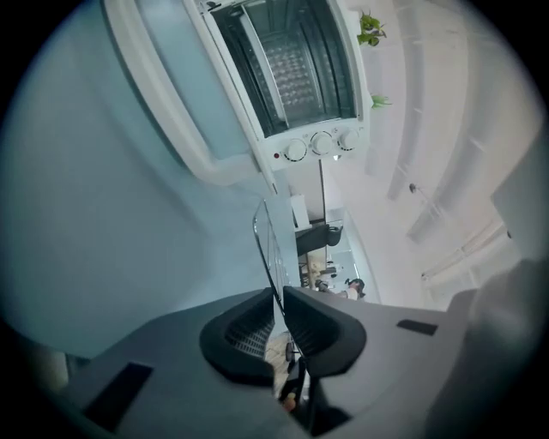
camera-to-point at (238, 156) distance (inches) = 3
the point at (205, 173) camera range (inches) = 3
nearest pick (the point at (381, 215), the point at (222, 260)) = point at (222, 260)
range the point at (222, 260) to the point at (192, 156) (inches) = 4
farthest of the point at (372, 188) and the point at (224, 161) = point at (372, 188)
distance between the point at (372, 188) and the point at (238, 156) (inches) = 197
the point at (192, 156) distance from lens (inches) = 3
